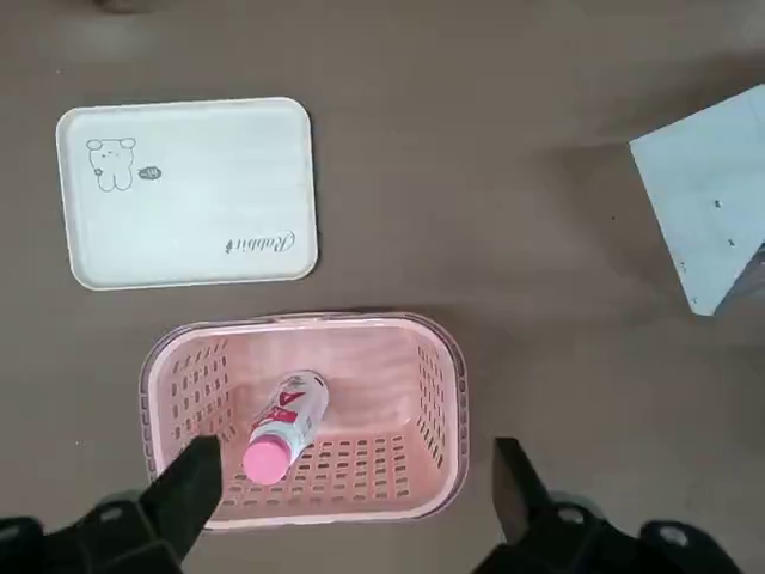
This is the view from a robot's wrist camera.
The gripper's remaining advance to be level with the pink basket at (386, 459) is 35.5 cm.
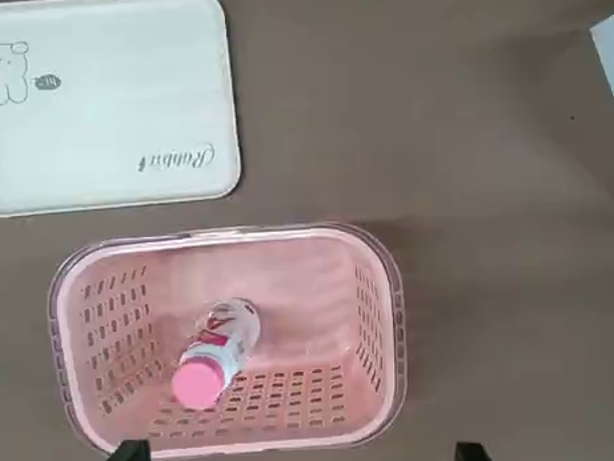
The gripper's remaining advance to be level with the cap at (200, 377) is 24.9 cm.
